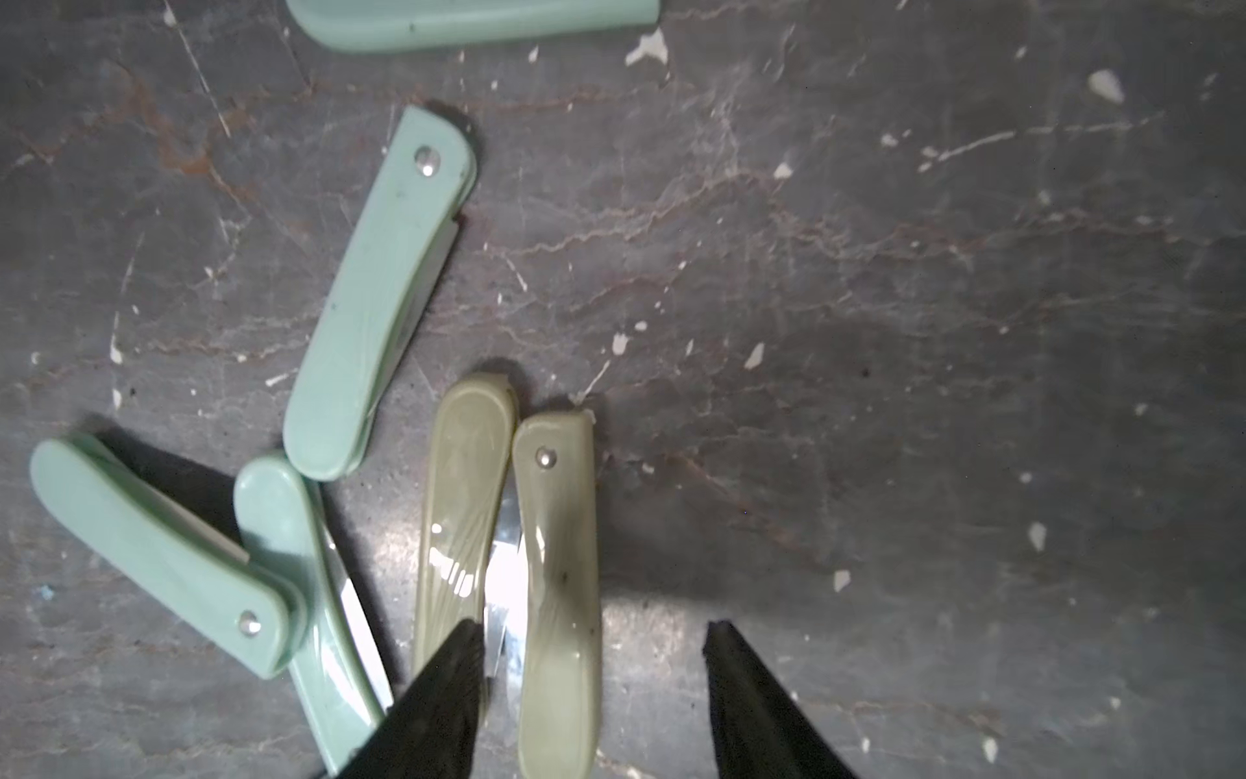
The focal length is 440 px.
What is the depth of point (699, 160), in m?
0.11
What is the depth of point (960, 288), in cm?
11.1
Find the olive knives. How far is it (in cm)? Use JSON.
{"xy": [463, 485], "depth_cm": 11.7}
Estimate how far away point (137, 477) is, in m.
0.13
